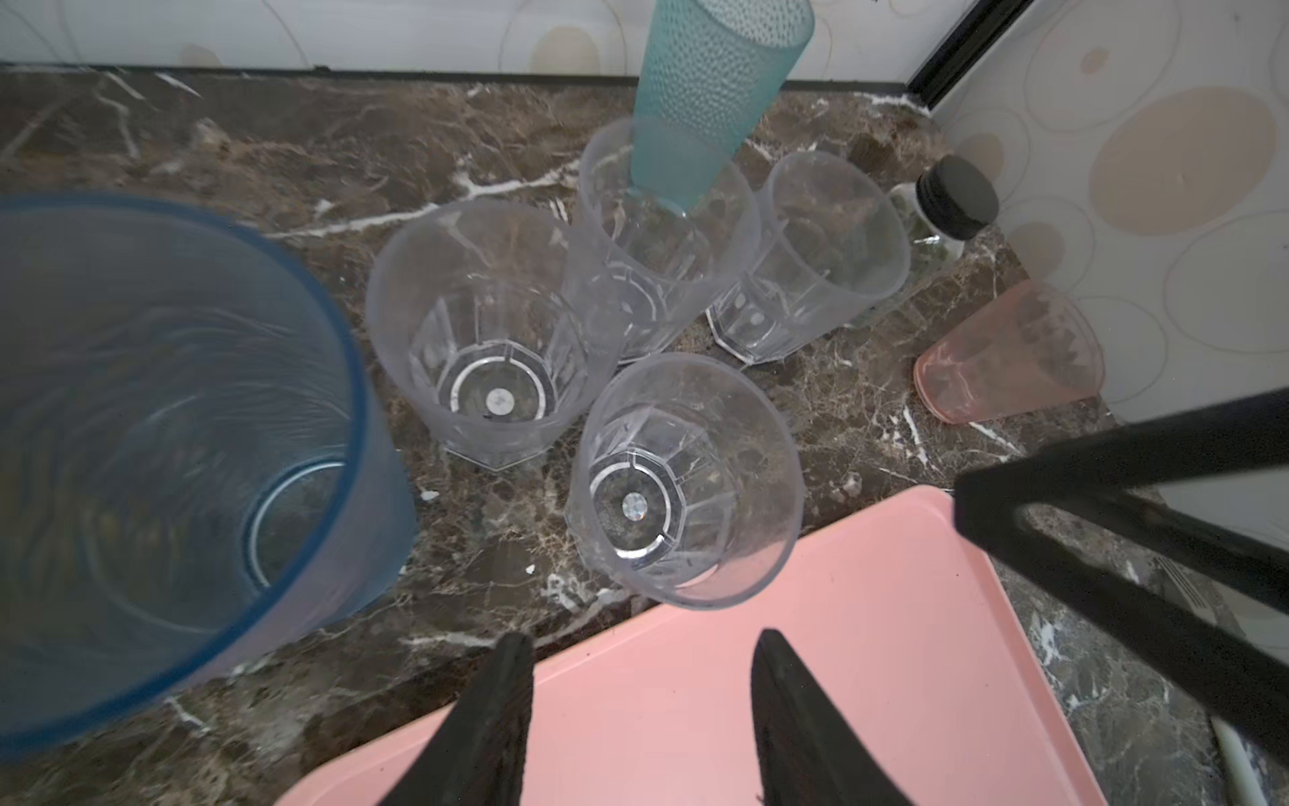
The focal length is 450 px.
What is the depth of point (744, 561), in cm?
17.1
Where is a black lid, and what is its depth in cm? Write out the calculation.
Pixel: (955, 191)
Edges: (931, 168), (981, 227)
Span in the image = sqrt((981 - 931)**2 + (227 - 168)**2) = 77 px
Physical span ~ 3.9 cm
Distance = focal length * physical span / span in the image = 450 * 3.9 / 77 = 22.8 cm
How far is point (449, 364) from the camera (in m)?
0.230
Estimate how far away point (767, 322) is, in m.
0.252
